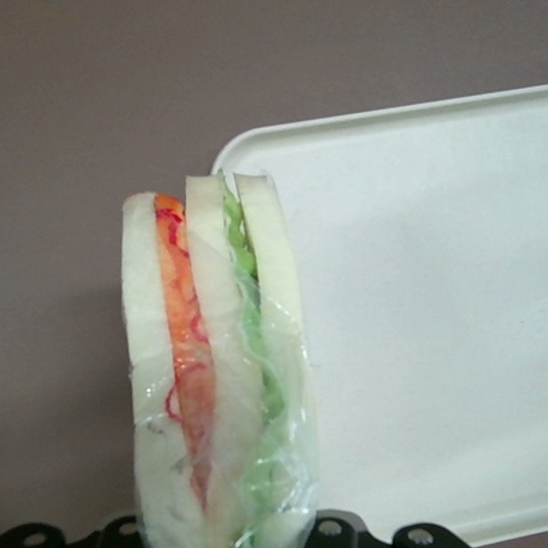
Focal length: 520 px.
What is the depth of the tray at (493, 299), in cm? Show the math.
Physical span ~ 27.1 cm
Opposite edges: (458, 99), (524, 534)
Span in pixels = sqrt((524 - 458)**2 + (534 - 99)**2) = 440 px
Depth = focal length * physical span / span in pixels = 520 * 27.1 / 440 = 32.0 cm
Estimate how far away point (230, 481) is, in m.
0.11
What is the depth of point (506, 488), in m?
0.33
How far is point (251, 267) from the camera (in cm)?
14.5
